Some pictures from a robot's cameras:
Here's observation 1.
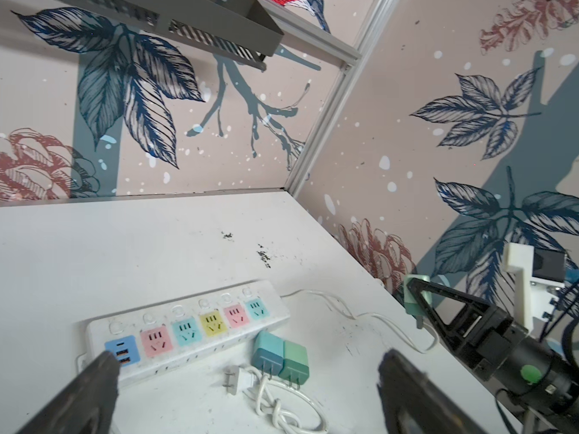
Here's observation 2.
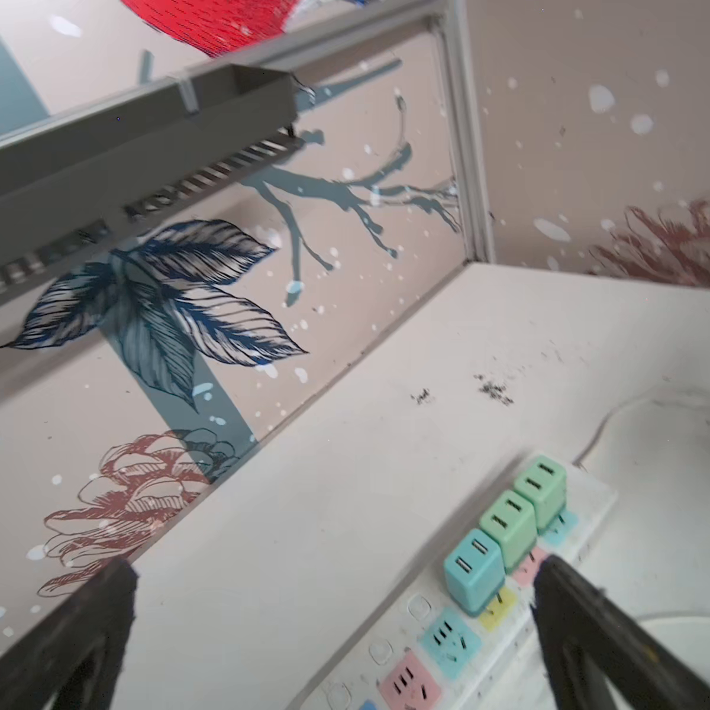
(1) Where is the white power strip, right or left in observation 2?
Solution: right
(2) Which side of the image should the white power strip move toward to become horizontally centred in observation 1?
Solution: right
